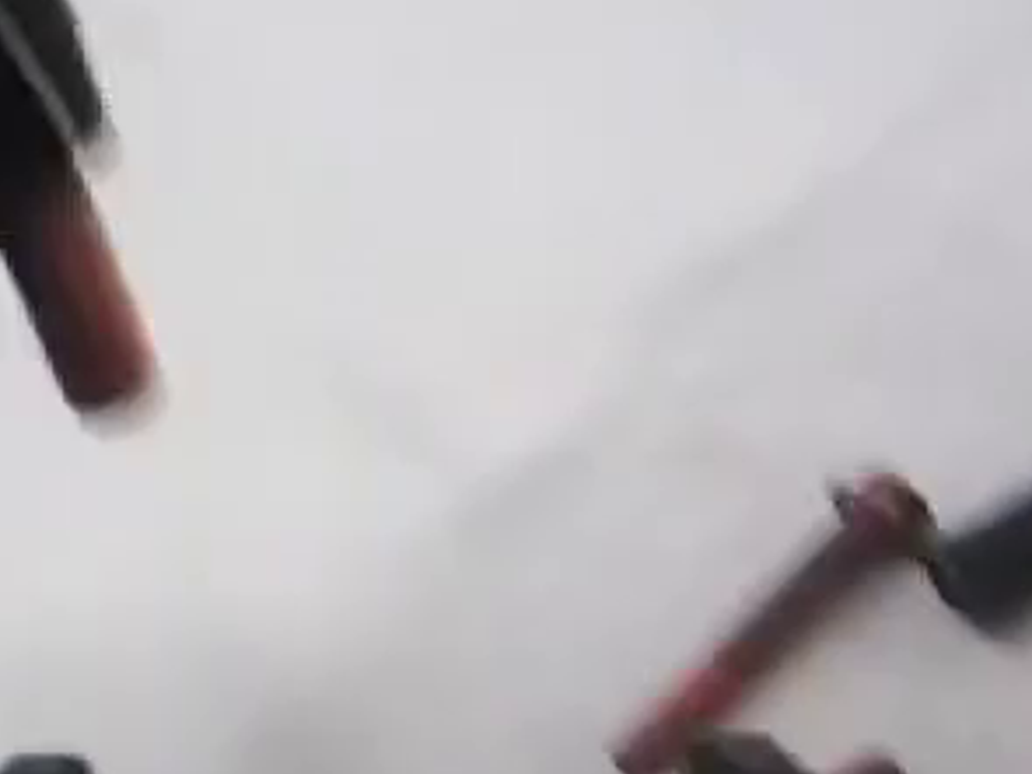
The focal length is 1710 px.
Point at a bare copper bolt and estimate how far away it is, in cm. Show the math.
Location: (879, 534)
Edges: (613, 756), (912, 491)
Apparent span = √((912 - 613)² + (756 - 491)²) = 400 px
Actual span ≈ 7.2 cm
Distance from the camera = focal length × actual span / apparent span = 1710 × 7.2 / 400 = 30.8 cm
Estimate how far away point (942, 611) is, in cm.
31.1
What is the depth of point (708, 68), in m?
0.41
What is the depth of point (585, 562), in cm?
33.9
